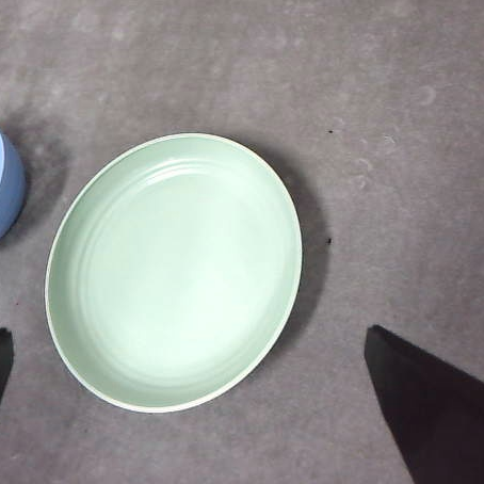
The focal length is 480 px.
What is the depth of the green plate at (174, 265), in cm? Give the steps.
Physical size ≈ 19.6 cm
Edge pixels: (173, 135), (173, 409)
Apparent size = 409 - 135 = 274 px
Distance from the camera = focal length · physical size / apparent size = 480 · 19.6 / 274 = 34.3 cm
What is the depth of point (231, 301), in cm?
33.4
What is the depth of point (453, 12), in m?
0.336
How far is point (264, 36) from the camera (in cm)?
39.8
